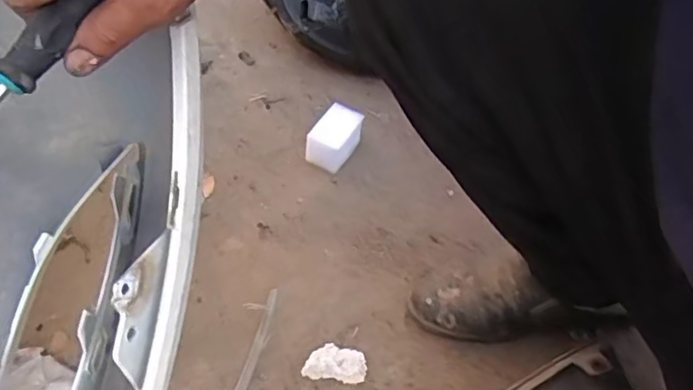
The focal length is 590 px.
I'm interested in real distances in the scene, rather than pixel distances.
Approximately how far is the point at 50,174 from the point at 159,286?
0.709 ft

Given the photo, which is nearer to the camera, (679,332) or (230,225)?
(679,332)

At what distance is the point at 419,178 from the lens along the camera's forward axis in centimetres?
81.9

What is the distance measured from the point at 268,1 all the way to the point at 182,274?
24.98 inches

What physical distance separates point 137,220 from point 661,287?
14.94 inches

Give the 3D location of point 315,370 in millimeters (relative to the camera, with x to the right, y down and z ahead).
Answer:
(-32, 186, 623)

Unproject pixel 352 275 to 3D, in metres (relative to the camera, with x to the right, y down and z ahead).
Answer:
(0.007, 0.097, 0.710)

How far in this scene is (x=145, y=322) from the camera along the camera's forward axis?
0.388m

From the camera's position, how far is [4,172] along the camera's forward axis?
22.13 inches

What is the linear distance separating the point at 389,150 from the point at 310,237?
19.9 centimetres

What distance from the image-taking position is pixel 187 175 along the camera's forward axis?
1.310ft

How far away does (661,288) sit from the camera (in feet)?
1.169

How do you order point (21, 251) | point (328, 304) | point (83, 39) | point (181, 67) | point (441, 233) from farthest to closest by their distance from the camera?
point (441, 233), point (328, 304), point (21, 251), point (181, 67), point (83, 39)

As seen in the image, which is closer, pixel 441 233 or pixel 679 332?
pixel 679 332

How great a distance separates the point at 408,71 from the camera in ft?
1.307

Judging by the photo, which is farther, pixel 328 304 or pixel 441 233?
pixel 441 233

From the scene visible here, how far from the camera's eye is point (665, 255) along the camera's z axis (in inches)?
13.51

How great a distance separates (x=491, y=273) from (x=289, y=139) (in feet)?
1.152

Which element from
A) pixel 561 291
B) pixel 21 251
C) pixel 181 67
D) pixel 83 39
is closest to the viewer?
pixel 83 39

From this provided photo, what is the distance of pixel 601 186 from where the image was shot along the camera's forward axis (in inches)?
14.16

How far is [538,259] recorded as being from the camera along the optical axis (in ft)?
1.861

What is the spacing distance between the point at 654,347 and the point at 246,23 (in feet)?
2.689

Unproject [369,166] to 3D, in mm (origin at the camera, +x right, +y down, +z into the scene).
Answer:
(32, -40, 829)
